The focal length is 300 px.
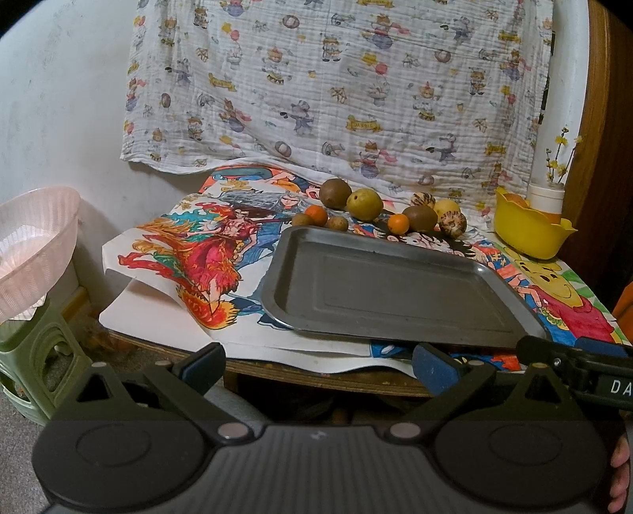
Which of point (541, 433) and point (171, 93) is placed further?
point (171, 93)

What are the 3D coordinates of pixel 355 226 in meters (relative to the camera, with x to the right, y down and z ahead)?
(0.057, -0.073, 0.449)

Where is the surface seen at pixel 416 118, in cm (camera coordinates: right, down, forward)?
(20.0, -31.8, 51.5)

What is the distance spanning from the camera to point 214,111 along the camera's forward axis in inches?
21.05

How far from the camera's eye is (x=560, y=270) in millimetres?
468

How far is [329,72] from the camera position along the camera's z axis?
0.475 meters

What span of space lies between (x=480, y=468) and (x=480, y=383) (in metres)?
0.040

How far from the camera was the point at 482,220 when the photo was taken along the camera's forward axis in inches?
24.04

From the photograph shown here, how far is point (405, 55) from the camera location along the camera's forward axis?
449 millimetres

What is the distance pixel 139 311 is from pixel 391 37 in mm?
624

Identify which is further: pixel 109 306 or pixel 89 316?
pixel 89 316

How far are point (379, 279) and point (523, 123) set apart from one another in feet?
1.873

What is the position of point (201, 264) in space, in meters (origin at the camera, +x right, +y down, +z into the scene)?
(-0.119, -0.009, 0.282)

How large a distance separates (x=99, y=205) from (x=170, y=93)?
417 millimetres

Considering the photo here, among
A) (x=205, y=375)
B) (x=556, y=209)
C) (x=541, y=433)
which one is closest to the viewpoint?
(x=541, y=433)

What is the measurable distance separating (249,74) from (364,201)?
1.207ft

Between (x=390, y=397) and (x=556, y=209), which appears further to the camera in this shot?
(x=556, y=209)

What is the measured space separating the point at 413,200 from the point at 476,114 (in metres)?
0.250

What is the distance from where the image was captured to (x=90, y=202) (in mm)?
668

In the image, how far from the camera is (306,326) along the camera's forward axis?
211 mm

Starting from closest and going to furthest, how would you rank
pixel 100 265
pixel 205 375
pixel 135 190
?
pixel 205 375 → pixel 135 190 → pixel 100 265

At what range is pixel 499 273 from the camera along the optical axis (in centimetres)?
38.7

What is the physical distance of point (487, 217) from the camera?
24.29 inches
